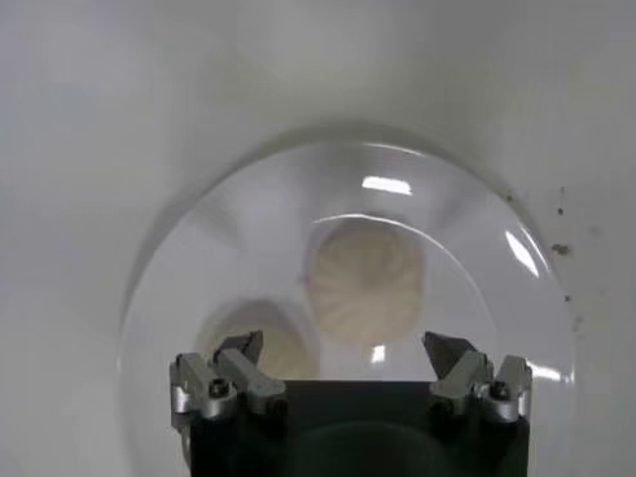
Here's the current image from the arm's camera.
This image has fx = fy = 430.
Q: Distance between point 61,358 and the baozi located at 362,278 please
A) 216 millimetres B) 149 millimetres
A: A
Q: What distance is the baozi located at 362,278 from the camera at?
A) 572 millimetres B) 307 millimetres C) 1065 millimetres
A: B
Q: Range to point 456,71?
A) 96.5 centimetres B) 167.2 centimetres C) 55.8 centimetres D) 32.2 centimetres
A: D
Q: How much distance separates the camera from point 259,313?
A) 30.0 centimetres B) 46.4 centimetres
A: A
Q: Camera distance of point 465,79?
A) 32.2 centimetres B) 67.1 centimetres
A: A
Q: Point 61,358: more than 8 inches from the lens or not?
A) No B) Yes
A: B
